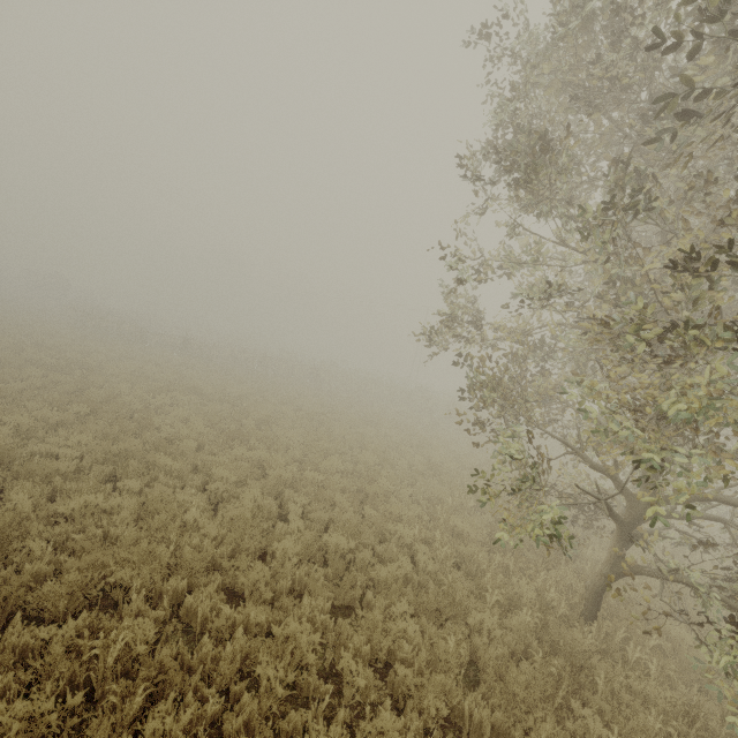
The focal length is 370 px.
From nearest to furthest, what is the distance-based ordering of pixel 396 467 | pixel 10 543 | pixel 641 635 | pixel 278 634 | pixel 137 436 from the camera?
pixel 278 634, pixel 10 543, pixel 641 635, pixel 137 436, pixel 396 467

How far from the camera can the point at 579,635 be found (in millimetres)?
5914

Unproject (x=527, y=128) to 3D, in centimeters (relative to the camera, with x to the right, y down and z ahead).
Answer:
(235, -356, 547)

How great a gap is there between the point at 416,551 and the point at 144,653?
5.39 metres

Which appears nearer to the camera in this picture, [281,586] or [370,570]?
[281,586]

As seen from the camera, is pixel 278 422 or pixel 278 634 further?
pixel 278 422

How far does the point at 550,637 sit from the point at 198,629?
5.70 metres

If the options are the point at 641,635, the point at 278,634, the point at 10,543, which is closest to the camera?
the point at 278,634

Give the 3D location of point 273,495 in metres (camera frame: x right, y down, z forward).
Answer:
(-2.37, 3.15, 9.20)

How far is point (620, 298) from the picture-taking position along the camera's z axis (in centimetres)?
571

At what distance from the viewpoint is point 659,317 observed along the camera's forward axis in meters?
6.91

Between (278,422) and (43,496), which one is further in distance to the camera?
(278,422)

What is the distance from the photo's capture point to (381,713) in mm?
4227

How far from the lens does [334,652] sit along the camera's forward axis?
5273 mm

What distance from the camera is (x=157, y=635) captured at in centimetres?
476

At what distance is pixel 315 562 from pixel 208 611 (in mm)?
2519

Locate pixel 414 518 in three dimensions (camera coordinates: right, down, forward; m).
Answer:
(1.14, 3.75, 9.27)

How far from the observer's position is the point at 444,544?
25.5 feet

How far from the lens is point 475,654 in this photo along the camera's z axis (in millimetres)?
5410

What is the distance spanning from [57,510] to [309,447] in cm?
731

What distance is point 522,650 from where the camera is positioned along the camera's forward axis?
6.13 metres

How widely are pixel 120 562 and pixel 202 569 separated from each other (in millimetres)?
1106

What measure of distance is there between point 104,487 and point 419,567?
6621 mm
